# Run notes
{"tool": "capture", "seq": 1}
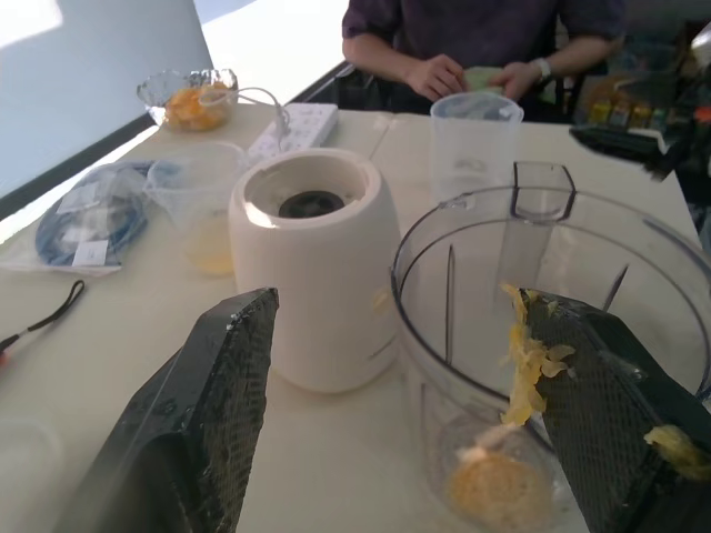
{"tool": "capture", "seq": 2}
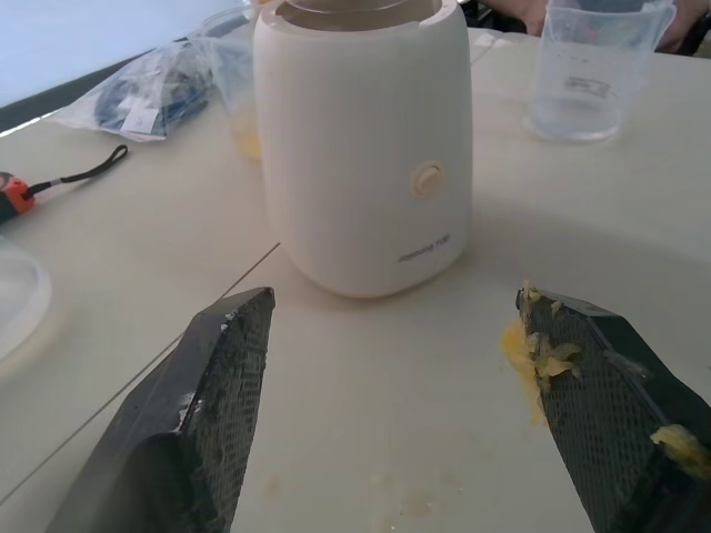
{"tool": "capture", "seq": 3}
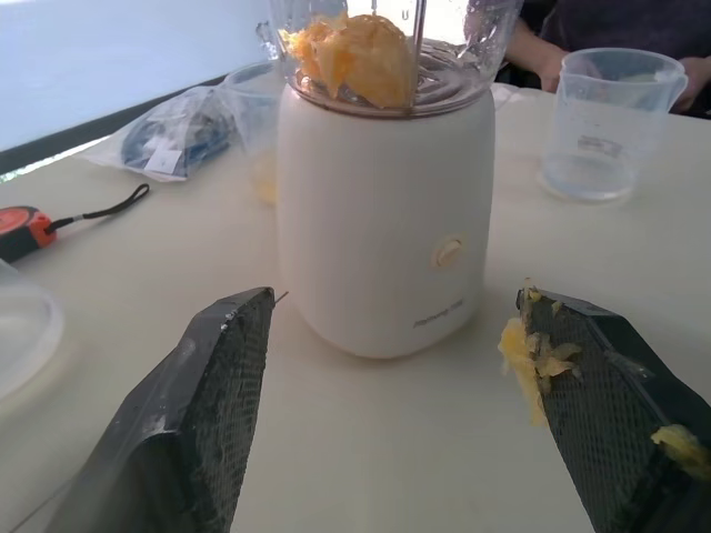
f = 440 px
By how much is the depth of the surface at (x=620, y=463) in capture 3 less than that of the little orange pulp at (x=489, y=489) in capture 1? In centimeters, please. 20.0
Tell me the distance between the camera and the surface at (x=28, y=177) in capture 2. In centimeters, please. 42.2
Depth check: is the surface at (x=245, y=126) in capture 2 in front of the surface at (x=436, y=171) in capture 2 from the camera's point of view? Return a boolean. false
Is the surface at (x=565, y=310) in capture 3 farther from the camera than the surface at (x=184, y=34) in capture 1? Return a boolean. false
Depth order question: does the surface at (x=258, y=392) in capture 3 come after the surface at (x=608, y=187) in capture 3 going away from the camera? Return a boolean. false
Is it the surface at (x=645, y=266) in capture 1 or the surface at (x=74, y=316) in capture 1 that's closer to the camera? surface at (x=645, y=266) in capture 1
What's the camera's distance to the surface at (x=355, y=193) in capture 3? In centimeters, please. 21.2
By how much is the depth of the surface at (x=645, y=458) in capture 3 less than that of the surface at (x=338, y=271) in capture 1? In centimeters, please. 21.4
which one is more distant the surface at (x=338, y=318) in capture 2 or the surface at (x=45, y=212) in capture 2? surface at (x=45, y=212) in capture 2
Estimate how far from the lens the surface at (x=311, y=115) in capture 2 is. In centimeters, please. 20.5
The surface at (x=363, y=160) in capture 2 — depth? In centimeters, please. 21.3
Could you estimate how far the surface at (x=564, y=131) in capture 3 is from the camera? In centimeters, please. 38.8
